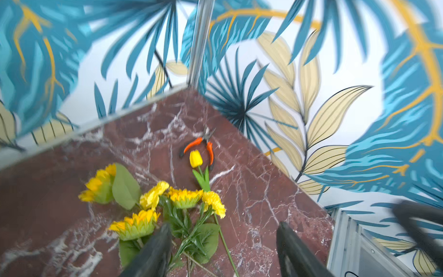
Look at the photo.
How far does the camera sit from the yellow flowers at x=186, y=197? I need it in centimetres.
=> about 37.4 cm
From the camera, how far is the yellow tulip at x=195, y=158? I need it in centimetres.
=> about 46.7 cm
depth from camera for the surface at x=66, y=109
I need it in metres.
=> about 0.410 m
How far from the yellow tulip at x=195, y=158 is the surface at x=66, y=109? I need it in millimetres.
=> about 342 mm
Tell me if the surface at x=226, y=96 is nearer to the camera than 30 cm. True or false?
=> false
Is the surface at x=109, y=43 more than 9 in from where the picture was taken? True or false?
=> true
